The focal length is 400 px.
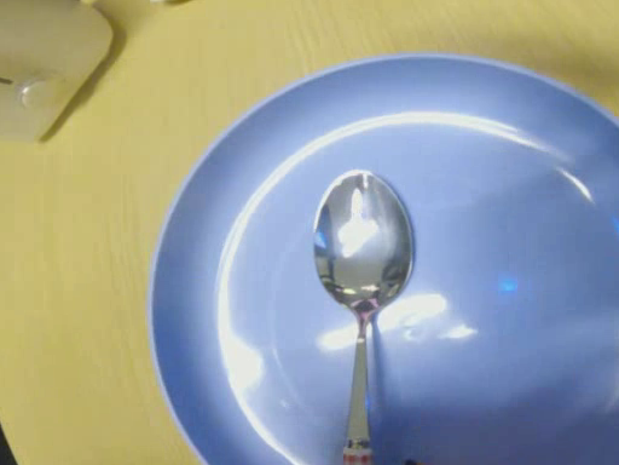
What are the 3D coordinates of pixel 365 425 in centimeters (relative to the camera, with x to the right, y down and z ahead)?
(1.8, 7.4, 11.8)

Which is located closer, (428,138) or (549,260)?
(549,260)

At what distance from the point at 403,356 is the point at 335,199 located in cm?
7.3

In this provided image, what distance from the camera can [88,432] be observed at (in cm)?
20.9

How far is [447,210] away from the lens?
139mm

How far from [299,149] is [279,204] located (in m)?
0.027

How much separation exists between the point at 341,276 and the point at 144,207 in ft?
0.423

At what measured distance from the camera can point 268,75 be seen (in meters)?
0.194

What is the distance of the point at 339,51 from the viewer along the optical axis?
18.1 centimetres

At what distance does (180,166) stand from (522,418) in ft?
0.683

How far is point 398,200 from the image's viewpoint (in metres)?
0.144

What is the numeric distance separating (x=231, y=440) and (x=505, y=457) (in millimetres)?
113

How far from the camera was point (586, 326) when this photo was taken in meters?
0.109

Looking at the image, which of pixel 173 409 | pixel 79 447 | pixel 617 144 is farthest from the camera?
pixel 79 447

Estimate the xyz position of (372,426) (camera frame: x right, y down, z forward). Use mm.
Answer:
(23, 84, 132)

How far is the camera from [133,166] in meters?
0.222

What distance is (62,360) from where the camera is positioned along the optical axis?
0.751 feet

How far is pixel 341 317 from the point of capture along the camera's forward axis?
0.147 meters

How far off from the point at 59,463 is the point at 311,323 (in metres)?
0.282

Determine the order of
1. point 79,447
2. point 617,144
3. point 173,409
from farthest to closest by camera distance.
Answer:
point 79,447 > point 173,409 > point 617,144

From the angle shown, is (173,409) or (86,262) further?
(86,262)

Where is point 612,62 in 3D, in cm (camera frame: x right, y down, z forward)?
(13.0, -10.4, 12.8)

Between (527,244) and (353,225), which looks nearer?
(527,244)
